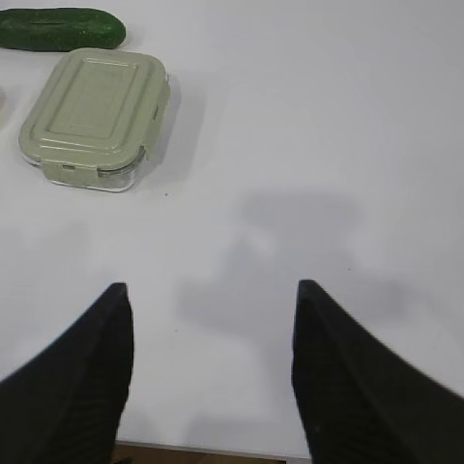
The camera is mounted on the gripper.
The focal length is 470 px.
the lunch box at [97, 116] lateral side relative to the gripper: left
approach-axis distance from the fingertips to the lunch box: 12 inches
